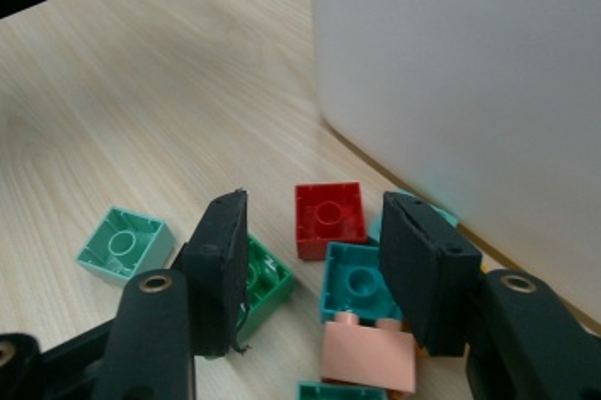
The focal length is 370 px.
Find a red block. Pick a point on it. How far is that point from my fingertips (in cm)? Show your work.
Where the fingertips would meet: pixel (312, 216), depth ≈ 11.2 cm
Red block: pixel (331, 217), depth ≈ 17.7 cm
Forward = object depth - fingertip depth = 17.7 - 11.2 = 6.5 cm
Right of the fingertips ≈ 1.4 cm
Down from the fingertips ≈ 0.4 cm
Straight-line distance = √(forward² + right² + down²) = √(6.5² + 1.4² + 0.4²) = 6.7 cm
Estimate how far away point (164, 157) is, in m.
0.23
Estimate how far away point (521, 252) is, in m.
0.15
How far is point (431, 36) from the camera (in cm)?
12.4
